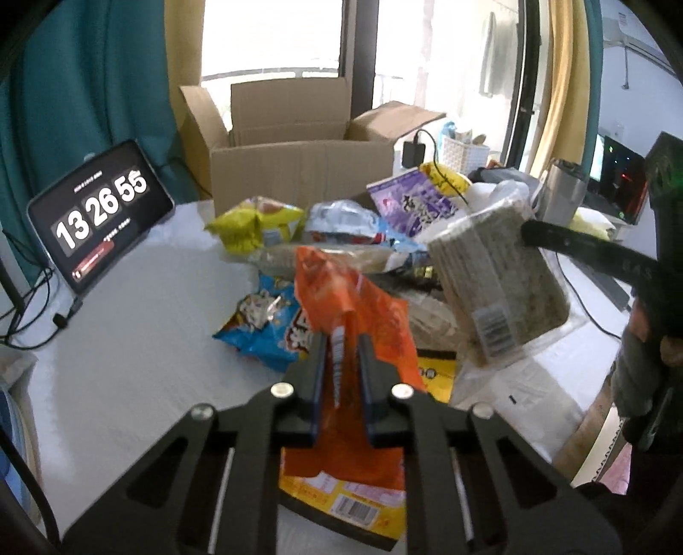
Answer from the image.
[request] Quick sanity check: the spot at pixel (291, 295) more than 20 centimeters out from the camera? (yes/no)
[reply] yes
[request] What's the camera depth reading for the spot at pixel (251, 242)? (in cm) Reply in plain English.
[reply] Roughly 27.6 centimeters from the viewpoint.
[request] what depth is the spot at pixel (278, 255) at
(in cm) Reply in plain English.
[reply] Somewhere near 25.4 centimeters.
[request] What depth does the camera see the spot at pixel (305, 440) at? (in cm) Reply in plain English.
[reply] Looks like 6.3 centimeters.
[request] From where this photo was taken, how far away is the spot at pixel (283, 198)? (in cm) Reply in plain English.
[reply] 33.8 centimeters.
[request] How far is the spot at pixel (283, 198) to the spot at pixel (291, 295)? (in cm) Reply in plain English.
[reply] The distance is about 16.1 centimeters.
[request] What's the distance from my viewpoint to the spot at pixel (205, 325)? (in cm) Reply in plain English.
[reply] 23.8 centimeters from the camera.
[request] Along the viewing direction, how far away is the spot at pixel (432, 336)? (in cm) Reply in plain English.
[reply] The spot at pixel (432, 336) sits about 21.4 centimeters away.
